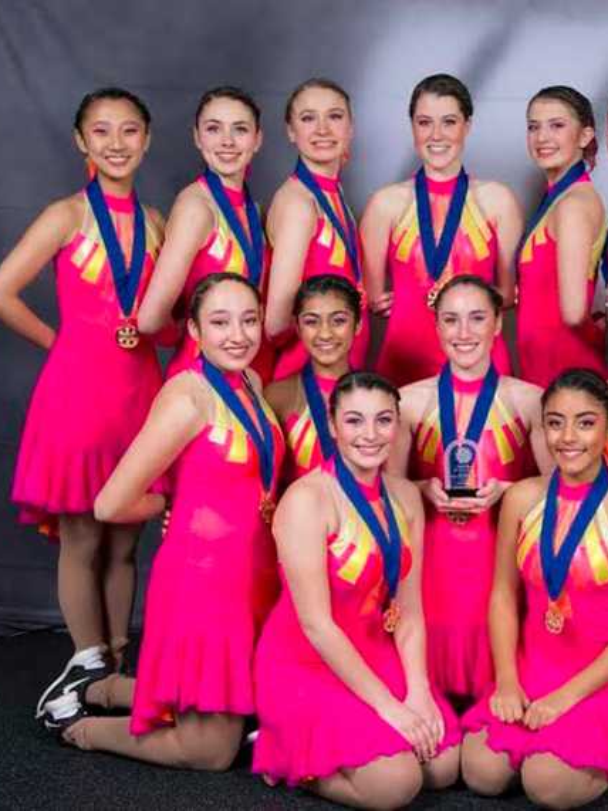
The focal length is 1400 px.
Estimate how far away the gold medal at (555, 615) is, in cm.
350.5
